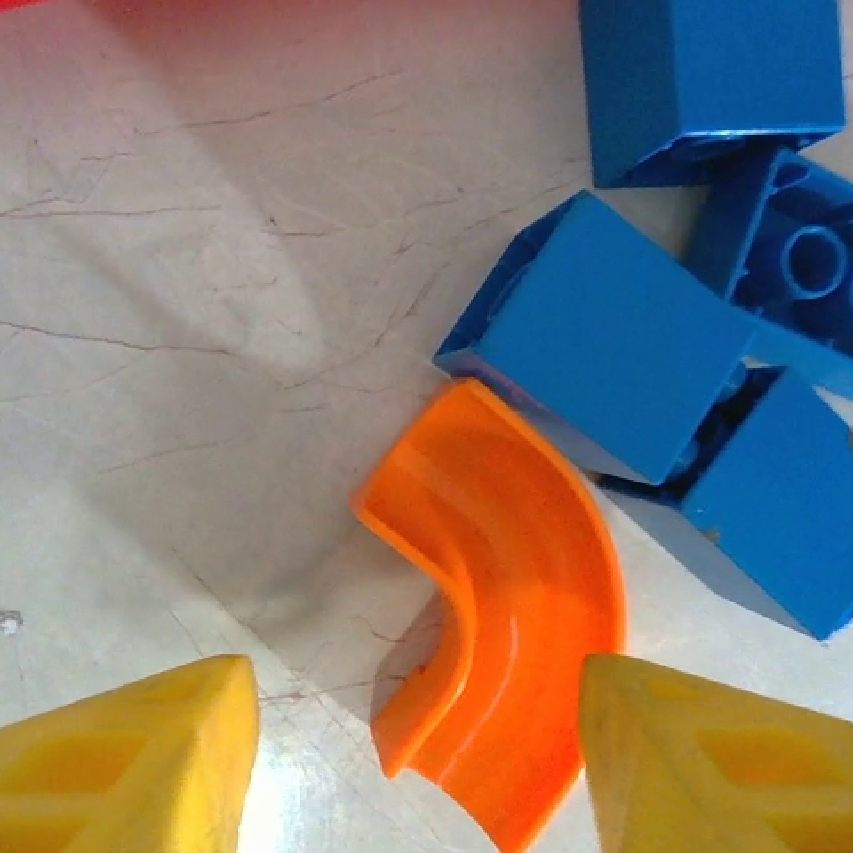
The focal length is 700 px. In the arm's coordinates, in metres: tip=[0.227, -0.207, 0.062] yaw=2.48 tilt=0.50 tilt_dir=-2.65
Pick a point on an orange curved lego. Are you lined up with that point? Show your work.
Orange curved lego: pixel (519, 640)
Where the gripper would land: (365, 608)
Gap right in the image: about 0.026 m
Gap up in the image: about -0.004 m
Image right, in the arm's axes = (cos(yaw), sin(yaw)) = (cos(2.48), sin(2.48)) = (-0.789, 0.614)
Image up, in the arm's axes = (-sin(yaw), cos(yaw)) = (-0.614, -0.789)
Move = gap right * image right + gap up * image up = 0.026 * (-0.789, 0.614) + (-0.004) * (-0.614, -0.789) = (-0.018, 0.019) m
Target = tip + move = (0.227, -0.207) + (-0.018, 0.019) = (0.209, -0.188) m
Length of the move = sqrt((-0.018)^2 + 0.019^2) = 0.026 m
Lined up (within 0.02 m)? 0.026 >= 0.02, so no
